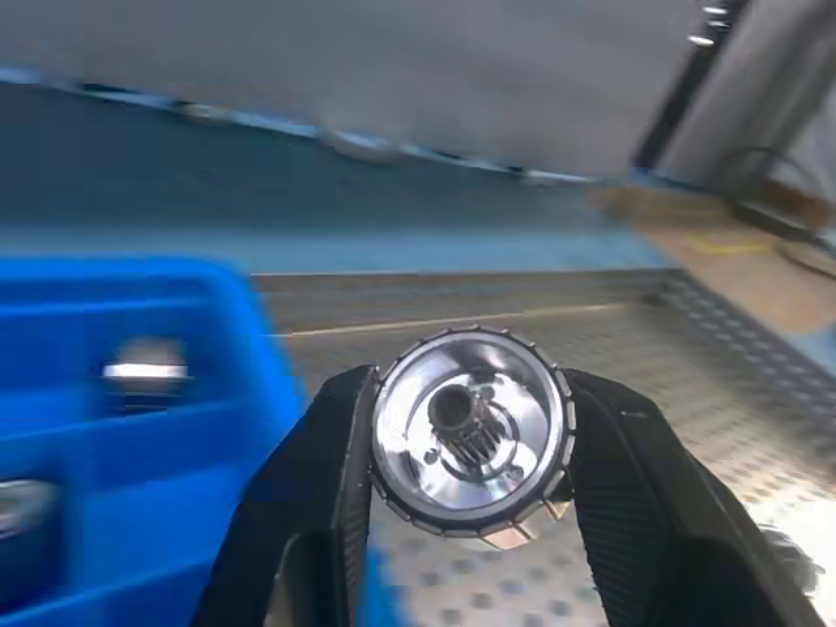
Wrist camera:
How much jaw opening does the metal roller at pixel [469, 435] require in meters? 0.036 metres.
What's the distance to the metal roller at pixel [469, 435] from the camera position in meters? 0.092 metres.
